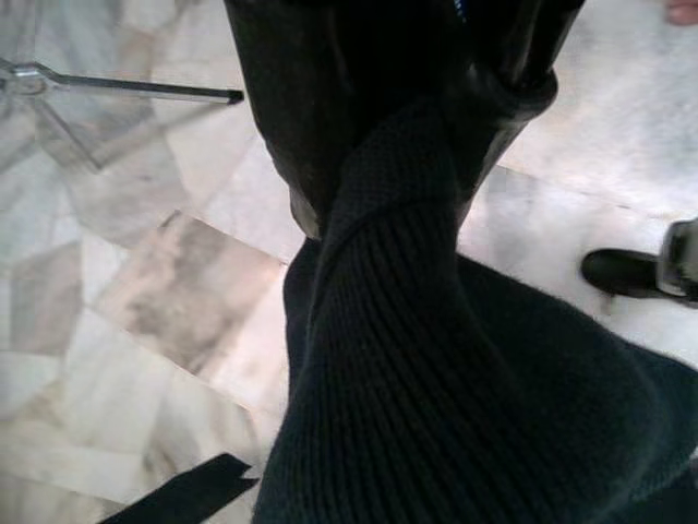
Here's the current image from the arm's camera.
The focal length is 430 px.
[INFO] the spot at pixel (61, 397) z-depth: 105.0 cm
[INFO] shallower of the spot at pixel (147, 166) and the spot at pixel (614, 177): the spot at pixel (614, 177)
[INFO] distance camera to the spot at pixel (74, 277): 105.4 cm
[INFO] extra depth of the spot at pixel (81, 380) over the spot at pixel (634, 217): 35.0 cm
[INFO] estimated depth of the spot at pixel (197, 127): 95.5 cm
